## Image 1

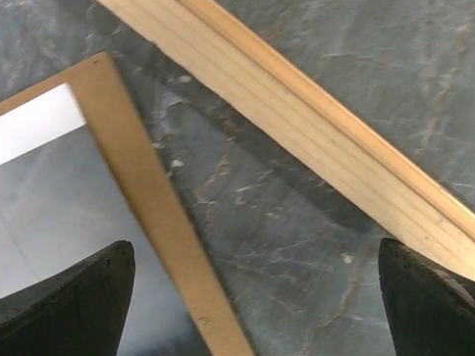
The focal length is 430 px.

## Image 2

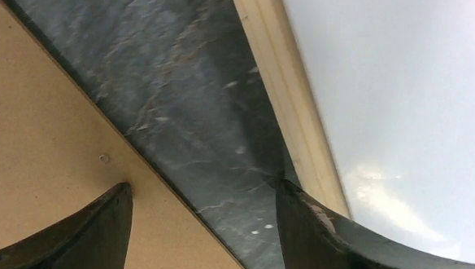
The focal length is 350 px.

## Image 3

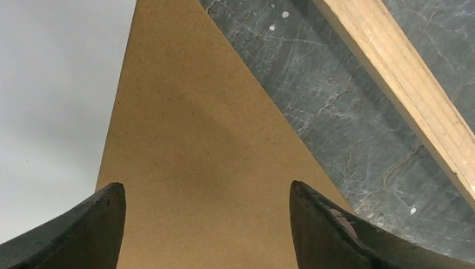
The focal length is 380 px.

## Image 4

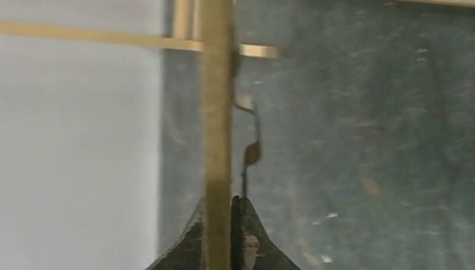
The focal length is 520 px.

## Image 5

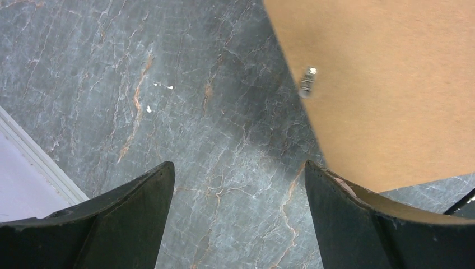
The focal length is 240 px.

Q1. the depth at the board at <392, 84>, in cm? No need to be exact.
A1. 17

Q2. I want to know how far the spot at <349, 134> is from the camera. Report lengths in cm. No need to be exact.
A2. 19

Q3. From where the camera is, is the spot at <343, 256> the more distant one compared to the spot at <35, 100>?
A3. No

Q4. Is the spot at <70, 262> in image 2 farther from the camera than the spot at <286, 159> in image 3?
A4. No

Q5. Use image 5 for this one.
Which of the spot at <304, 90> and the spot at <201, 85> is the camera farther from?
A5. spot at <201, 85>

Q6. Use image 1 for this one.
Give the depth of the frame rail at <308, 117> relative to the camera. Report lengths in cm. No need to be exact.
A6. 15

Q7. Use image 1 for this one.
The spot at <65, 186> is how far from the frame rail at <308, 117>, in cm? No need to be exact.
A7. 10

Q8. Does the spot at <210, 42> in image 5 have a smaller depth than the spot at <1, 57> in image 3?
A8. No

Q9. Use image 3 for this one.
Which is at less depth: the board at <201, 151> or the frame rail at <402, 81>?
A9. frame rail

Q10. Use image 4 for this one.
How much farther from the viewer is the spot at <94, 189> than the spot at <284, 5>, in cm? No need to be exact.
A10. 16

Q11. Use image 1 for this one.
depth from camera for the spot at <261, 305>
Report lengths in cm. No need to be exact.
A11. 17

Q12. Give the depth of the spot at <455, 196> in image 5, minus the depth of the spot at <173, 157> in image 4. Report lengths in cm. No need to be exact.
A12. -44

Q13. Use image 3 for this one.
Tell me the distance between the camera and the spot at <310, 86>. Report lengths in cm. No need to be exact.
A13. 18

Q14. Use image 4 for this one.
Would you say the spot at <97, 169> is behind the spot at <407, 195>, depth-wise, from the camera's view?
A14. Yes

